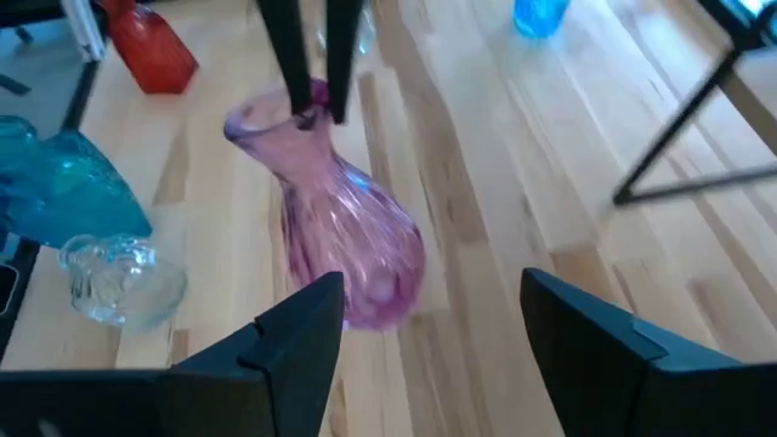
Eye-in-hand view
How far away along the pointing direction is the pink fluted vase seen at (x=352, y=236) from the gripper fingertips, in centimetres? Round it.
4 cm
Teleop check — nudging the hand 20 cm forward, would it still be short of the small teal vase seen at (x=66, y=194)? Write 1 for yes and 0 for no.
0
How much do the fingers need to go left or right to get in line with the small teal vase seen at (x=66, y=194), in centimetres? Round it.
24 cm left
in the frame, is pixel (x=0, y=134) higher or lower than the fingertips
higher
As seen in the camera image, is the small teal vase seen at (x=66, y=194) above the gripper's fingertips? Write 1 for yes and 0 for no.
1
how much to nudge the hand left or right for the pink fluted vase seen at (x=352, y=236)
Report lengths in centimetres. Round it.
3 cm left
